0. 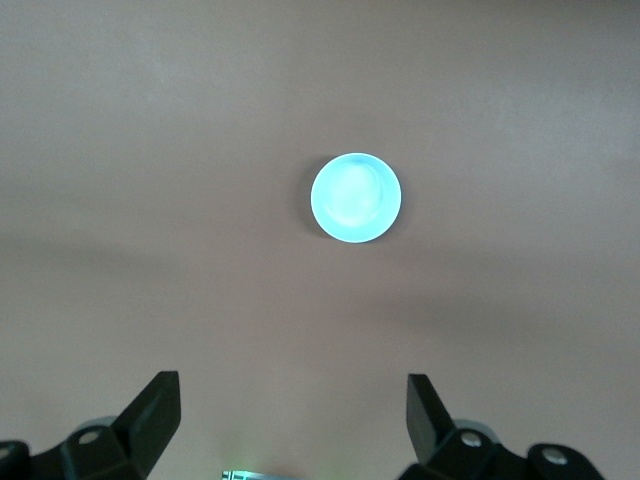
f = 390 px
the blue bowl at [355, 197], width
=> About 12.3 centimetres.
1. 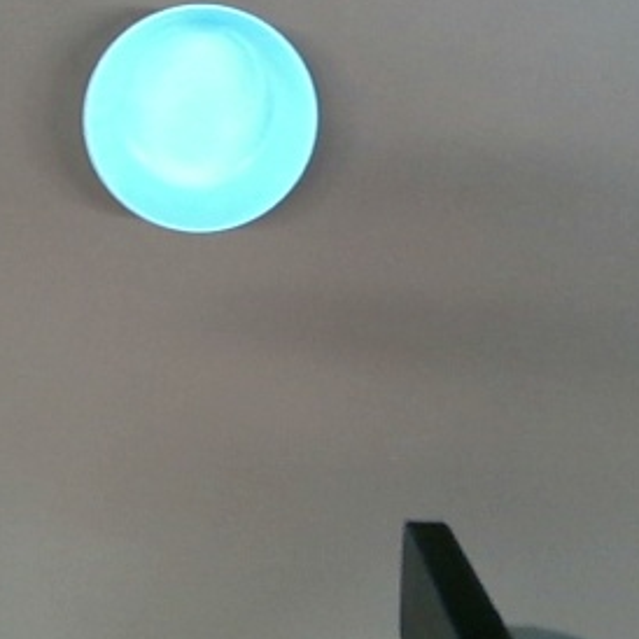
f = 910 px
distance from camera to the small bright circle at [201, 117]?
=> About 50.7 centimetres.
